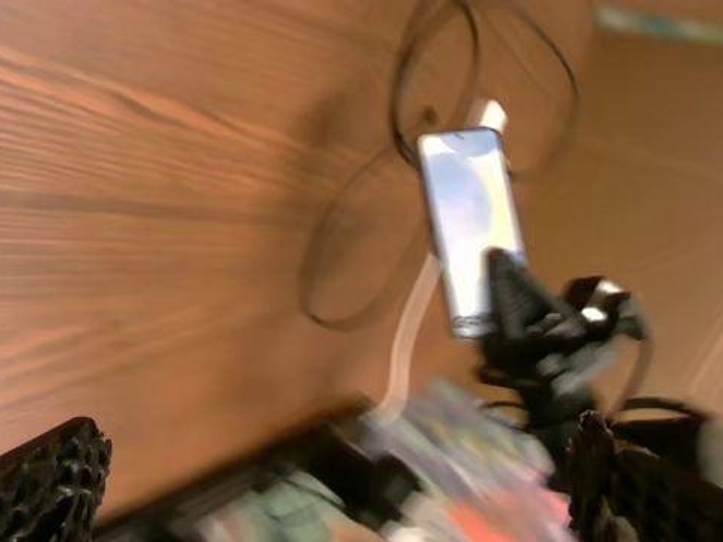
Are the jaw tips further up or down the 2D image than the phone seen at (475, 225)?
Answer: Down.
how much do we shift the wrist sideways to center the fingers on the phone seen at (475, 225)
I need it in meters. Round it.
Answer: 0.10 meters right.
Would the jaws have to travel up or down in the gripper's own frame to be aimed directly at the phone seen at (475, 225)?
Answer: Down.
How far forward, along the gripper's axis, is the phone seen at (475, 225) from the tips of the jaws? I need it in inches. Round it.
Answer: 11 inches.
